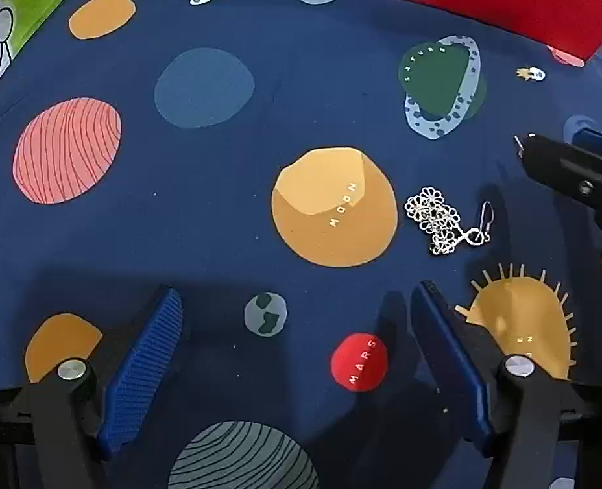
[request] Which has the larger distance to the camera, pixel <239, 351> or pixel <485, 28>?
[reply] I think pixel <485, 28>.
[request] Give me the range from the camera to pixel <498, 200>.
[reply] It's 15.5 centimetres away.
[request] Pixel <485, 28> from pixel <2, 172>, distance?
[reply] roughly 25.5 centimetres
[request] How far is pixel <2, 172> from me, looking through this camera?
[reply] 12.8 centimetres or so.
